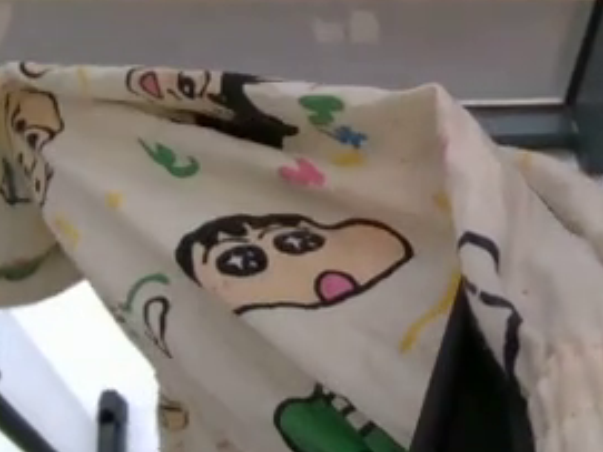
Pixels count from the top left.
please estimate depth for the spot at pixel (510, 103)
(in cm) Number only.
157.8
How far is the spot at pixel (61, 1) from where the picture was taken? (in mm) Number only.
1413
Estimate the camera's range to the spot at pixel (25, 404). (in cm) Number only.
132.9
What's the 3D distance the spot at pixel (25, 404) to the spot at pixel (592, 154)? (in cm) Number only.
121.6
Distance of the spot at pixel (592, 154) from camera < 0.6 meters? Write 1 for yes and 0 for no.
0
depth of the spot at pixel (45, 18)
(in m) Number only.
1.443
